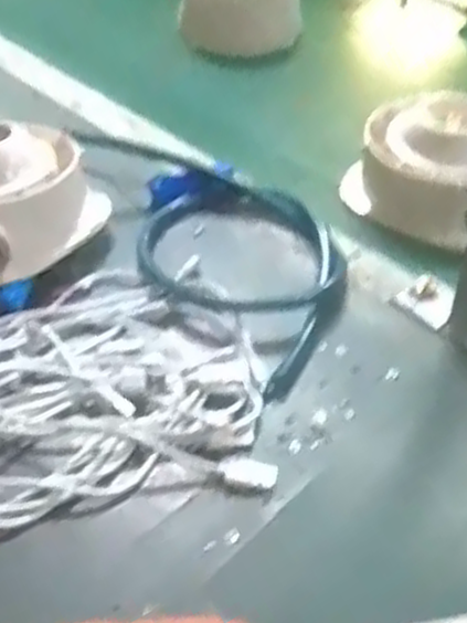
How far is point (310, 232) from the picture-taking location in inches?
25.91

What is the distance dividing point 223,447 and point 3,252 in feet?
0.66

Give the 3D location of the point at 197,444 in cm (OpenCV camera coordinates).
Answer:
(-2.1, 7.7, 49.4)

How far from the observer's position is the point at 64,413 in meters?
0.51

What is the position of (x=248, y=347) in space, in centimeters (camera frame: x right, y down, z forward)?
(1.0, 2.4, 56.1)

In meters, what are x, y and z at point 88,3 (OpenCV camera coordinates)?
(-0.178, -0.376, 1.116)

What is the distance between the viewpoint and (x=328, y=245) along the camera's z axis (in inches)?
24.68

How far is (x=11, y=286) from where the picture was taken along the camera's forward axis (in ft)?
1.91

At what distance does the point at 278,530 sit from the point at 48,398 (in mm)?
161

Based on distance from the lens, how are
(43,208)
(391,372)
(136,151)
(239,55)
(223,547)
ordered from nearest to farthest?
(223,547) < (391,372) < (43,208) < (136,151) < (239,55)

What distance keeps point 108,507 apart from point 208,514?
0.177 feet

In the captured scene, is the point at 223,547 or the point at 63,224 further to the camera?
the point at 63,224

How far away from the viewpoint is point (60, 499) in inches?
18.33

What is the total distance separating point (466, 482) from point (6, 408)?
0.27m

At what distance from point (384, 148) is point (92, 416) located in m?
0.32

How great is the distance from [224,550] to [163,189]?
0.32 meters

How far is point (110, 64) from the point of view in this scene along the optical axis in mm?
1120

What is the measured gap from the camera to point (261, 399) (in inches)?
20.39

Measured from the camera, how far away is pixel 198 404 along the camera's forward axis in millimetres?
508

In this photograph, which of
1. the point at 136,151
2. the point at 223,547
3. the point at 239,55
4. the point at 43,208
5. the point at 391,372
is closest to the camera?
the point at 223,547

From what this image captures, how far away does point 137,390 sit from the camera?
51.4 cm

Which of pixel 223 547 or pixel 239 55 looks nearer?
pixel 223 547

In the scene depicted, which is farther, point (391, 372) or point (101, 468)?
point (391, 372)
